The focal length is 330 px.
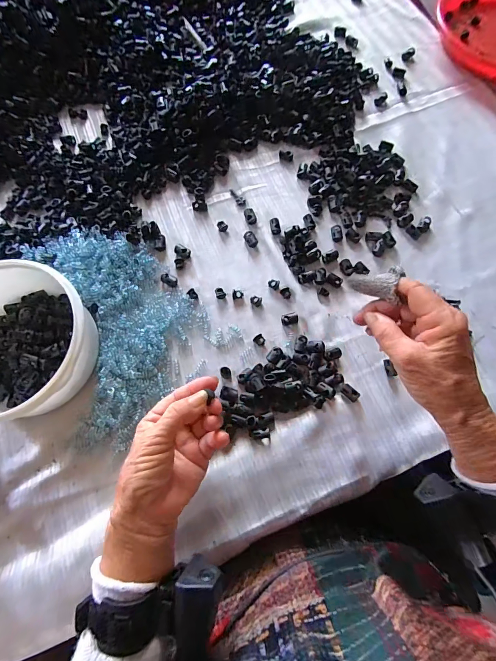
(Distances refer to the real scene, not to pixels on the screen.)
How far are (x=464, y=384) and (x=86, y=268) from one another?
400 mm

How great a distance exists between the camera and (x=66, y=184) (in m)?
0.423

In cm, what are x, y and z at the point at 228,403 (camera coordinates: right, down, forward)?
(-2.1, 7.9, 35.9)

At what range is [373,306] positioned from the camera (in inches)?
12.01

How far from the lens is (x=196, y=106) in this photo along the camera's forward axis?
44.7cm

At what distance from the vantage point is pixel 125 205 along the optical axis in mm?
430

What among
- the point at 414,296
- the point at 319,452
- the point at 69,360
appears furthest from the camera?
the point at 319,452

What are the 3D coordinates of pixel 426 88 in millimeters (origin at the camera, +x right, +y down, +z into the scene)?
(272, -369, 505)

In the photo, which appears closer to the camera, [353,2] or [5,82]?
[5,82]

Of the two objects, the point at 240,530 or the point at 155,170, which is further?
the point at 155,170

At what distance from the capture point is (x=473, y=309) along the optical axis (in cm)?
39.6

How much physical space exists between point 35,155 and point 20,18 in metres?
0.207

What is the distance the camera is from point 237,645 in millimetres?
264

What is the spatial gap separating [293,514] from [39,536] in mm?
262

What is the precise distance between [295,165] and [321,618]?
500 millimetres

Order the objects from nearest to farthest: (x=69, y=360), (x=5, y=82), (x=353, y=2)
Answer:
(x=69, y=360) < (x=5, y=82) < (x=353, y=2)

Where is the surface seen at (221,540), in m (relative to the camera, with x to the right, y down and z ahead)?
(-0.026, 0.210, 0.331)

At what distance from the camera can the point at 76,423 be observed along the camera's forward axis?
36.1cm

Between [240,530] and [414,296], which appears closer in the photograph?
[414,296]

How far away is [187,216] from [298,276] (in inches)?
6.70

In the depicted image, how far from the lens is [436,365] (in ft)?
0.822

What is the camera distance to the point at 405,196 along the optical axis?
17.19 inches

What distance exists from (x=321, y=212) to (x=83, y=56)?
0.419 meters
